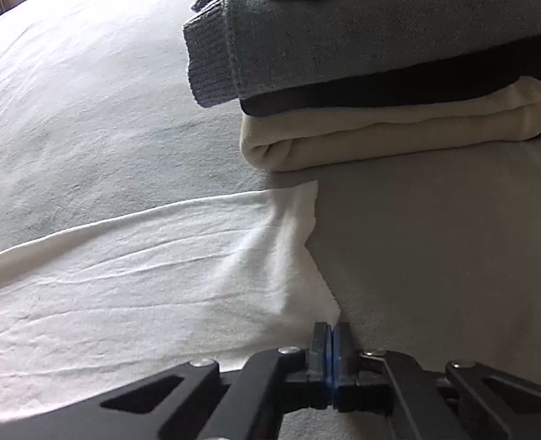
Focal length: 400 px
Prompt: Which of point <158, 38> and point <10, 211> is at the greater distance from the camera?
Response: Point <158, 38> is farther.

Prompt: What's the difference between how far point <36, 18> is and how far point <371, 279> is from the camera (inches)?
Response: Around 24.5 in, I think.

Prompt: What's the distance from my viewpoint to point <493, 404> (inches)?
Response: About 2.5 in.

